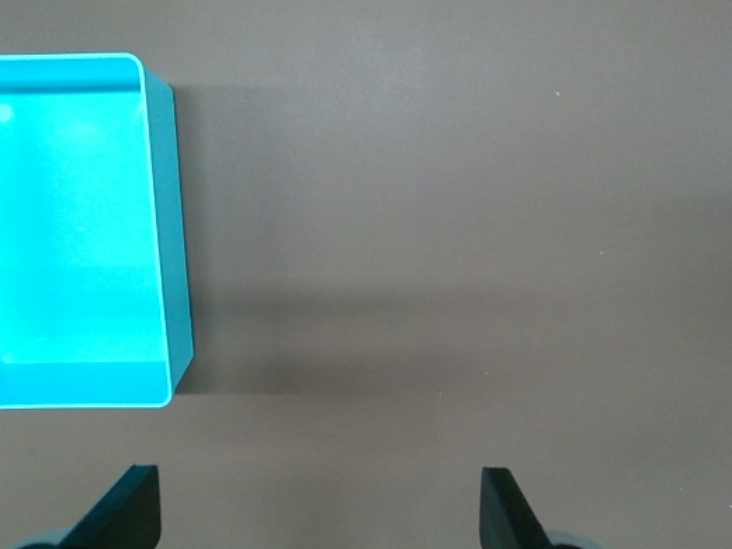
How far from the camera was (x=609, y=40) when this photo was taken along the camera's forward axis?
0.55 meters

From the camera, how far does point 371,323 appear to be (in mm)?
607

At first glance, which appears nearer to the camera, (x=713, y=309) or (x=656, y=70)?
(x=656, y=70)

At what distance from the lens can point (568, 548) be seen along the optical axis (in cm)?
10.8

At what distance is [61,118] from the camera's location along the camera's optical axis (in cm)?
56.1

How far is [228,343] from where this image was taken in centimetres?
61.0

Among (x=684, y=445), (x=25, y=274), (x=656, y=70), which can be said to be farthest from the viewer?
(x=684, y=445)

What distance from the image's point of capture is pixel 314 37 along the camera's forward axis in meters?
0.55

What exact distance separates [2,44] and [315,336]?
44.2 cm

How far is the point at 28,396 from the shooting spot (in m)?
0.54

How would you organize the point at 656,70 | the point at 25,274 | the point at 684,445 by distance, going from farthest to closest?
the point at 684,445 > the point at 25,274 > the point at 656,70

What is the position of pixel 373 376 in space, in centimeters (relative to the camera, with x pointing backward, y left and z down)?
(-62.0, -0.8, 11.6)

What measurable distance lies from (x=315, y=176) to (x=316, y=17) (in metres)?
0.16

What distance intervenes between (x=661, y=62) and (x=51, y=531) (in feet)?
2.87

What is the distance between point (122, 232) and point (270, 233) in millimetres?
161

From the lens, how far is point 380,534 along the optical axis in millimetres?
661

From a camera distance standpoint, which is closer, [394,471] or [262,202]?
[262,202]

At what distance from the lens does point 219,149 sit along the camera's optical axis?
1.860 ft

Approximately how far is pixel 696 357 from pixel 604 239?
178 mm

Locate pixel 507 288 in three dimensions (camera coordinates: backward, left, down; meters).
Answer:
(-0.601, -0.156, 0.015)

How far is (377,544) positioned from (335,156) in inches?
18.34

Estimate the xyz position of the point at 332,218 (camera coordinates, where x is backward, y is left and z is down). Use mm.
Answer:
(-583, 36, -60)

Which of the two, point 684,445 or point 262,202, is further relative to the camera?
point 684,445
